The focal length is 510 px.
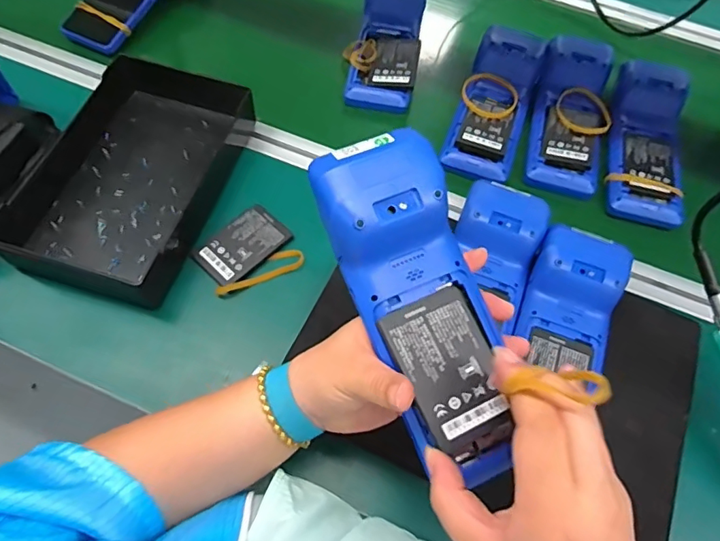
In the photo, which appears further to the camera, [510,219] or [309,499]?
[510,219]

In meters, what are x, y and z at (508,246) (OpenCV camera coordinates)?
(0.142, -0.022, 0.483)

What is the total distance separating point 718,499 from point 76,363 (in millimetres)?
602

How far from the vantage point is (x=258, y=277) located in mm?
506

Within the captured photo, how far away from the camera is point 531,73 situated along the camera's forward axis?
62.6 cm

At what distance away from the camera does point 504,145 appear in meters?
0.578

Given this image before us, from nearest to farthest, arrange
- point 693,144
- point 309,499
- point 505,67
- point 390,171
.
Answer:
point 390,171, point 309,499, point 505,67, point 693,144

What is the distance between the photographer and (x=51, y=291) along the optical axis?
517 mm

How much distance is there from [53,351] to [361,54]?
48.9 cm

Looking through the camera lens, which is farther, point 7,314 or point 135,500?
point 7,314

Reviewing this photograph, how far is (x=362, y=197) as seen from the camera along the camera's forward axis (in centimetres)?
30.5

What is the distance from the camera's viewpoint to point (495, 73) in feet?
2.110

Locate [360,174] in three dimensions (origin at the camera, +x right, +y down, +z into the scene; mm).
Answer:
(0, -59, 309)

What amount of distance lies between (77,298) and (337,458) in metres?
0.315

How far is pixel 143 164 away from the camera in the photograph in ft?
1.827

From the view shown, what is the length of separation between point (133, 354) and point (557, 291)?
0.424 m

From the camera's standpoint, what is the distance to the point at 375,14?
68.4cm

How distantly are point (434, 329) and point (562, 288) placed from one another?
0.209 metres

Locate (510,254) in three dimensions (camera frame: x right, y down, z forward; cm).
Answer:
(14.4, -1.5, 48.5)

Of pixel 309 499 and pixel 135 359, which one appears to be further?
pixel 135 359

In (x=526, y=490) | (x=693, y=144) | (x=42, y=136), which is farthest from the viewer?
(x=693, y=144)

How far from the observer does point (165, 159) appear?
1.852ft

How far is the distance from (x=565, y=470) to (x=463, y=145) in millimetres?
418
